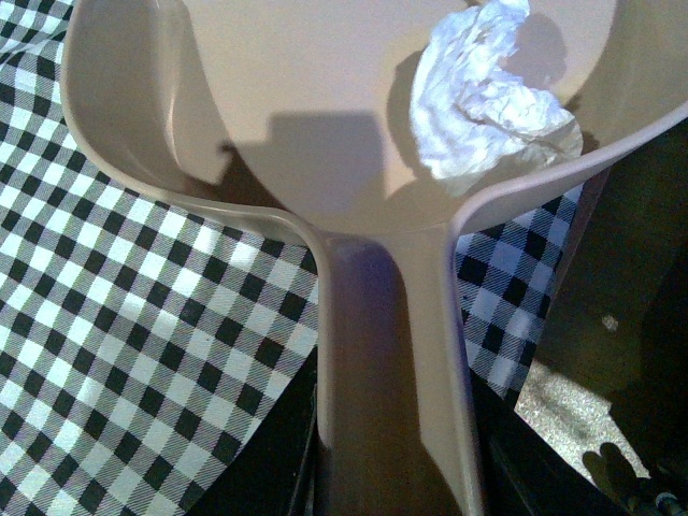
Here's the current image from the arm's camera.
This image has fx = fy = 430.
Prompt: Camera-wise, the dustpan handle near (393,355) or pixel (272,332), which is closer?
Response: The dustpan handle near (393,355).

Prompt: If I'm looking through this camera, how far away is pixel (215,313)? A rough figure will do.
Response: It's about 18 centimeters away.

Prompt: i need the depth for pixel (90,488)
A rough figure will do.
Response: Somewhere near 17 centimeters.

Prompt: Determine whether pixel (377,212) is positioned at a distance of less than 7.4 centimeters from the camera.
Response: No.

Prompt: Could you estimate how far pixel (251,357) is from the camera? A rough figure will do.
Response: The camera is 17 centimeters from pixel (251,357).

